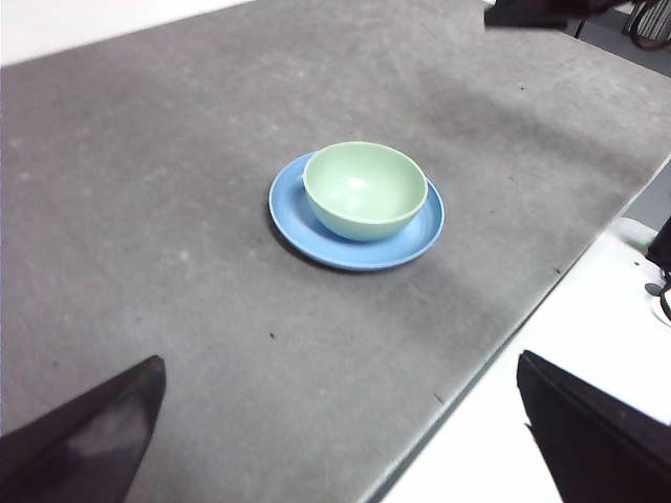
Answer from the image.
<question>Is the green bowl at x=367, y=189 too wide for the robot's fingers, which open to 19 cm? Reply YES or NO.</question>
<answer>NO</answer>
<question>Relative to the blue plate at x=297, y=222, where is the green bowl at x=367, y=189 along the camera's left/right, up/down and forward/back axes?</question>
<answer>8.0 cm right, 4.2 cm up, 3.6 cm forward</answer>
